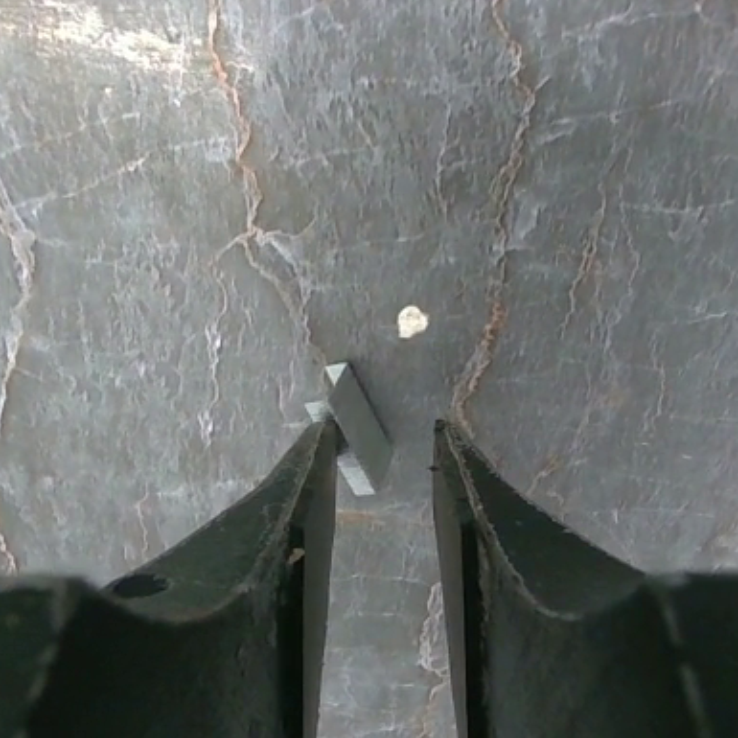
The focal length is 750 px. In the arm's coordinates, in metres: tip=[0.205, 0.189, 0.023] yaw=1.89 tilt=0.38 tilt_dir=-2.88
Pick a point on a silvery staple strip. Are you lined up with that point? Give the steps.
Silvery staple strip: at (365, 457)
Where the gripper would land: (380, 402)
Error right in the picture ≈ -0.003 m
Error up in the picture ≈ -0.009 m
Picture right, in the arm's axes = (cos(yaw), sin(yaw)) = (cos(1.89), sin(1.89)) = (-0.314, 0.949)
Picture up, in the arm's axes = (-sin(yaw), cos(yaw)) = (-0.949, -0.314)
Move = error right × picture right + error up × picture up = -0.003 × (-0.314, 0.949) + (-0.009) × (-0.949, -0.314) = (0.009, 0.000) m
Target = tip + move = (0.205, 0.189) + (0.009, 0.000) = (0.214, 0.189) m
Distance to move = √(0.009² + 0.000²) = 0.009 m
Lined up (within 0.02 m)? 0.009 < 0.02, so yes
